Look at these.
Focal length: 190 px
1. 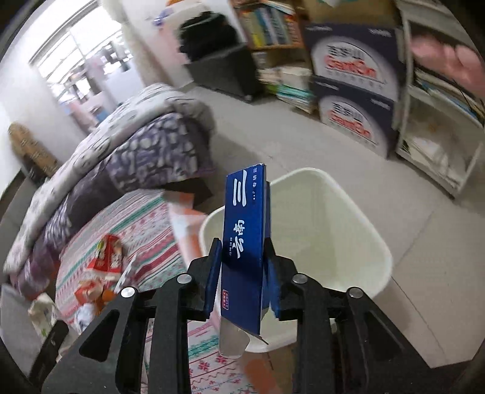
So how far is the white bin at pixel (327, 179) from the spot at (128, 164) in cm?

51.2cm

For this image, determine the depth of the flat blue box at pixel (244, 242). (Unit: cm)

10.7cm

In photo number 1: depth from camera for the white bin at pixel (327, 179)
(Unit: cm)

26.3cm

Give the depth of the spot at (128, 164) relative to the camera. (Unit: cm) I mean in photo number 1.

46.8cm

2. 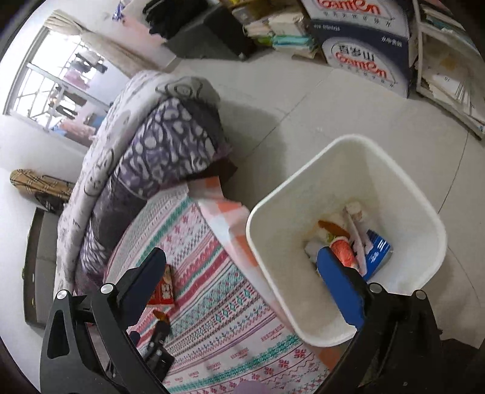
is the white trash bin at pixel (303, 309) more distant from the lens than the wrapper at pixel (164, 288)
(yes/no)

no

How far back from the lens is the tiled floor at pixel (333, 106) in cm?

52.8cm

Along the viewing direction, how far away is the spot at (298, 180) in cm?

25.4cm

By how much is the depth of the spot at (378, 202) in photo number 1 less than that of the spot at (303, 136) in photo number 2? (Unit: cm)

9.8cm

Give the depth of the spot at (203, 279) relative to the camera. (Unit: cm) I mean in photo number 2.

28.2cm

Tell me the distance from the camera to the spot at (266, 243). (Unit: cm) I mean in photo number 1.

10.3cm

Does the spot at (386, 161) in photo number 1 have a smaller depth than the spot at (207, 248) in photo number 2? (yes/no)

no

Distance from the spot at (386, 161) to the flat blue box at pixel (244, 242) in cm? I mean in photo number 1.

69.0cm

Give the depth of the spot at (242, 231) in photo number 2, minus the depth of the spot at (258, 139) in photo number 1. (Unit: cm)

-55.8cm

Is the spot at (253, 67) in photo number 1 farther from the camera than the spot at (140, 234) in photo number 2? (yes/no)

yes

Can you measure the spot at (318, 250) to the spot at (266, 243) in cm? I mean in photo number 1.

37.4cm

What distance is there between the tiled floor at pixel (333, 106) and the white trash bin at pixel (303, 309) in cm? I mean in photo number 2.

60.4cm

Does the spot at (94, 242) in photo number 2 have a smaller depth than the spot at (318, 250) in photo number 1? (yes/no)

no

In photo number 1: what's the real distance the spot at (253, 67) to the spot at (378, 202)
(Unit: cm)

100.4cm

